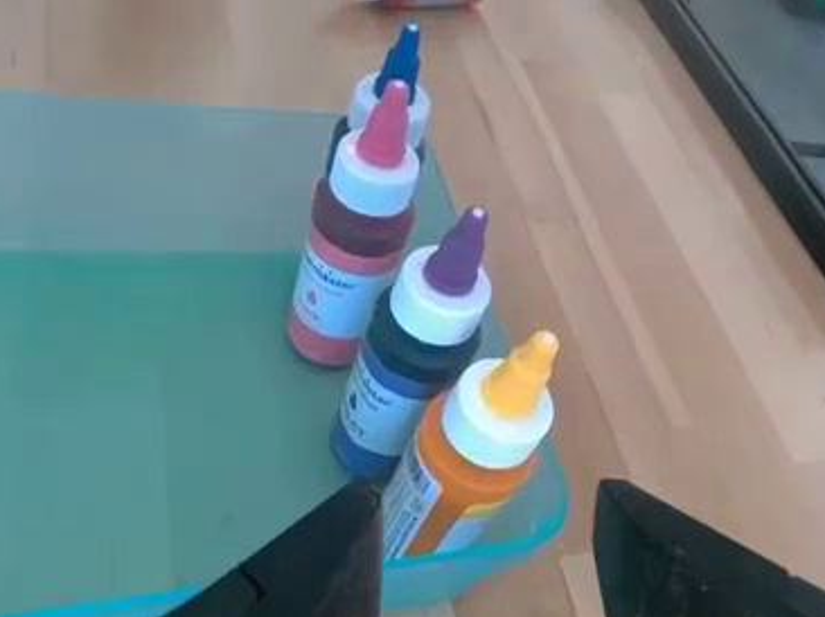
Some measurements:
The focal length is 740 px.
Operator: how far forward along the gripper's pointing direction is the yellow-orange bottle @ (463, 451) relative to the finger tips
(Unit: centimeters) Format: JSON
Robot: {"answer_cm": 8.4}
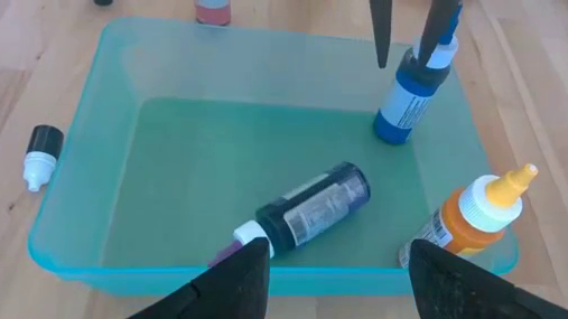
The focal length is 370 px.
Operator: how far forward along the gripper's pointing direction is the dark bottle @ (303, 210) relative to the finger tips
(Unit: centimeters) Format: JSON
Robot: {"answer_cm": 12.9}
